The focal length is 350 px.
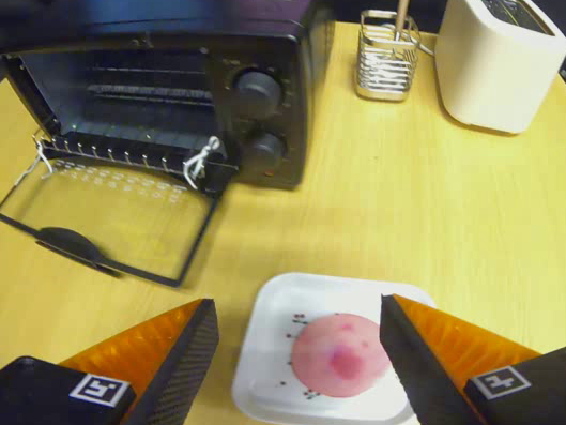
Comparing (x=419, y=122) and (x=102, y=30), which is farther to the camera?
(x=419, y=122)

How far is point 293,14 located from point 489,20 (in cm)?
22.1

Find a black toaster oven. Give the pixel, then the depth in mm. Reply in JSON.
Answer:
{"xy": [205, 67], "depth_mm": 231}

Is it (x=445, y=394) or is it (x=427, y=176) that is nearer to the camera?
(x=445, y=394)

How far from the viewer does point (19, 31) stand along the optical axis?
25.6 centimetres

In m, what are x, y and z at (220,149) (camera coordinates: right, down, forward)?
(-0.060, -0.068, 0.326)

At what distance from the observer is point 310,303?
0.293 m

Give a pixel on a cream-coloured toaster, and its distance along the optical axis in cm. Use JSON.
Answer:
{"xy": [500, 54], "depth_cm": 27.8}

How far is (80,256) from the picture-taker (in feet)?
1.013

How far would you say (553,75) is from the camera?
28.2cm

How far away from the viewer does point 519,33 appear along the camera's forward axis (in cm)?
25.3

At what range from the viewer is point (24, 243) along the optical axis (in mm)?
352

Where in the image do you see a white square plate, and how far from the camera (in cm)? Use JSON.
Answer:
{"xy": [275, 378], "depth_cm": 26.1}

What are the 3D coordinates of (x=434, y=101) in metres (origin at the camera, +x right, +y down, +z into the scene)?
(0.203, -0.164, 0.412)

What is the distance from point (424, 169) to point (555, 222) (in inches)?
6.63

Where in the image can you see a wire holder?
(386, 57)

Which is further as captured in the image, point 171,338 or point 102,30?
point 102,30

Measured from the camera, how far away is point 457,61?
0.347 m

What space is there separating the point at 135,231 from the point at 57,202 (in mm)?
130

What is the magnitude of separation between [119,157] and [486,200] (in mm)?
395

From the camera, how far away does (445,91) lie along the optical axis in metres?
0.388
